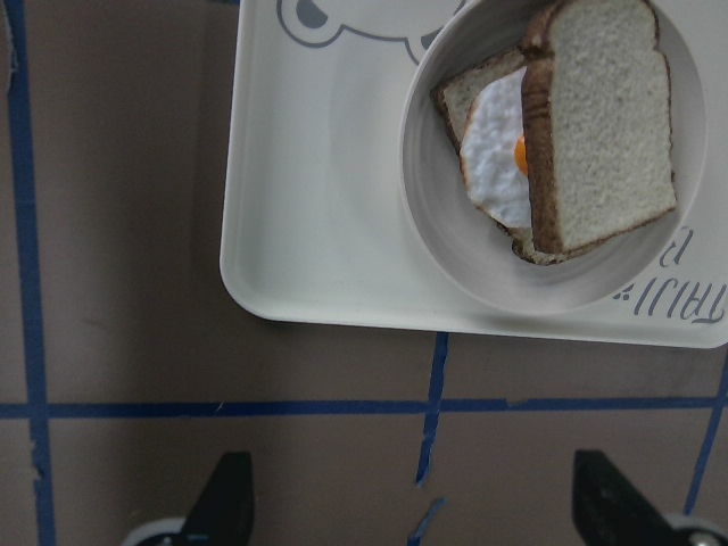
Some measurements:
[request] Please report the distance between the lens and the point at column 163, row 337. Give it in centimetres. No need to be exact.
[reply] 30 centimetres.
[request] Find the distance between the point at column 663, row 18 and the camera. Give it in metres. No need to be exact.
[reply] 0.28 metres.
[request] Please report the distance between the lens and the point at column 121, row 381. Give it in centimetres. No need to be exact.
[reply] 31 centimetres.
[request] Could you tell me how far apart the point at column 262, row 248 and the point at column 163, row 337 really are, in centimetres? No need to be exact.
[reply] 8 centimetres.
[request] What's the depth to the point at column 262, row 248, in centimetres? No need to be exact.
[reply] 30 centimetres.
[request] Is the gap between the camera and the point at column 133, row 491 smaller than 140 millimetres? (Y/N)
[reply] N.
